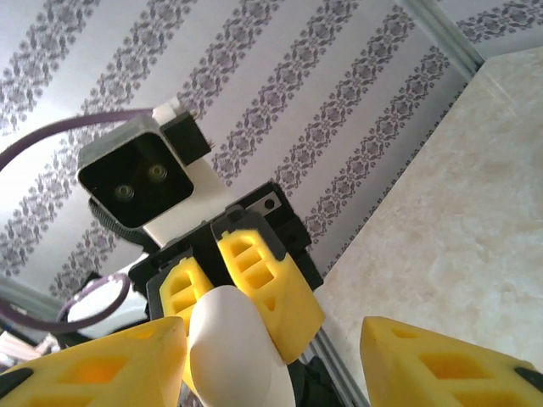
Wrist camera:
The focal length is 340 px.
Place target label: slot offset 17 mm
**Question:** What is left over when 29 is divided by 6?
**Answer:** A remainder of 5

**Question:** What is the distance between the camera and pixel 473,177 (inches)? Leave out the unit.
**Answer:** 23.5

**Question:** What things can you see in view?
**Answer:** I can see a robot arm with a camera module, yellow gripper fingers, a smooth white object, a purple cable, a pale mottled surface and patterned wallpaper.

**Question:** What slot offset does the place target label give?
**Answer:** The label gives a slot offset of 17 mm.

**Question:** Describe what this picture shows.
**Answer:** A robot arm with yellow gripper fingers and a camera module holds a smooth white object near a pale mottled surface, with patterned striped wallpaper behind it, while another pair of yellow fingers reaches in from the bottom edge.

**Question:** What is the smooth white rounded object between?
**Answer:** Yellow gripper fingers

